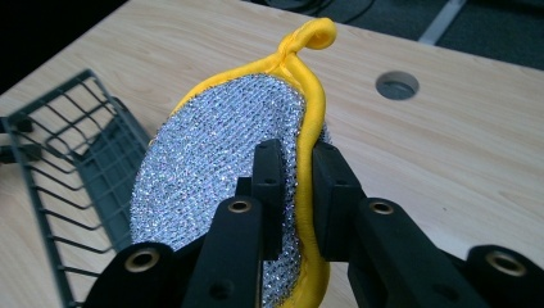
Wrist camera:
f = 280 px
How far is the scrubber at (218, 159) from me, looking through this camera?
About 11.8 centimetres.

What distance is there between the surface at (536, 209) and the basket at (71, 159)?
About 47.6 centimetres.

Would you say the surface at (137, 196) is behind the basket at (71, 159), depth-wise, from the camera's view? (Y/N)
N.

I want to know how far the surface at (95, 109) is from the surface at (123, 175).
About 8.2 centimetres.

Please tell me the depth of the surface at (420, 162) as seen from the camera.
About 27.8 centimetres.

